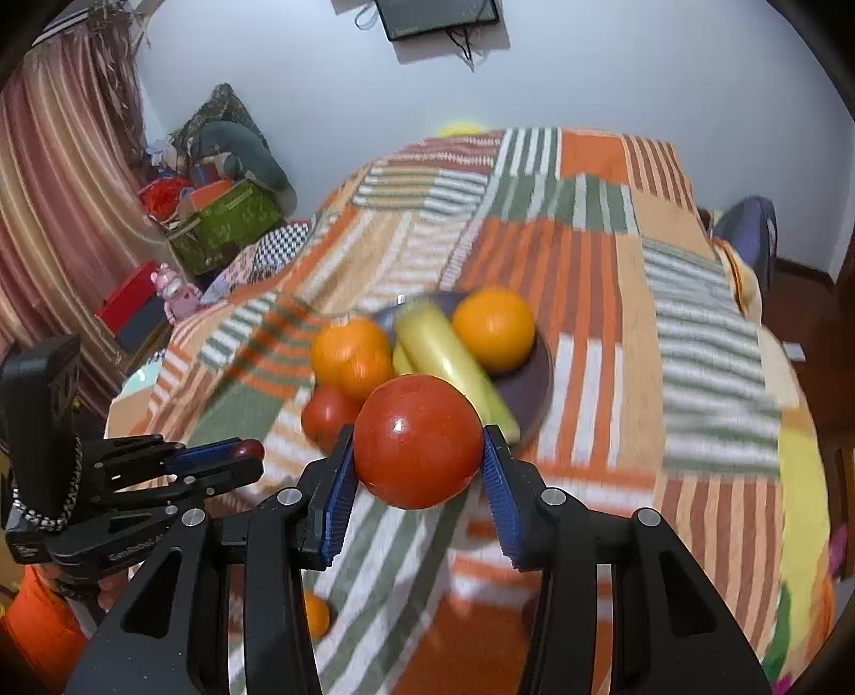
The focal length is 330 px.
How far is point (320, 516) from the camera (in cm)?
7.2
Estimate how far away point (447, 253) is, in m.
0.37
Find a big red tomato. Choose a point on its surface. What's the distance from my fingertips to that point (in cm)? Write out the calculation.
Where the fingertips would meet: pixel (420, 445), depth ≈ 12.9 cm
Big red tomato: pixel (418, 439), depth ≈ 9.6 cm
Ahead = object depth - fingertip depth = 9.6 - 12.9 = -3.3 cm
Right of the fingertips ≈ -0.1 cm
Down from the fingertips ≈ -1.1 cm
Distance = √(ahead² + right² + down²) = √((-3.3)² + (-0.1)² + (-1.1)²) = 3.5 cm
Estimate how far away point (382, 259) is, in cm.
41.5
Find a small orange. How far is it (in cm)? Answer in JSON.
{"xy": [316, 615], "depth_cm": 14.0}
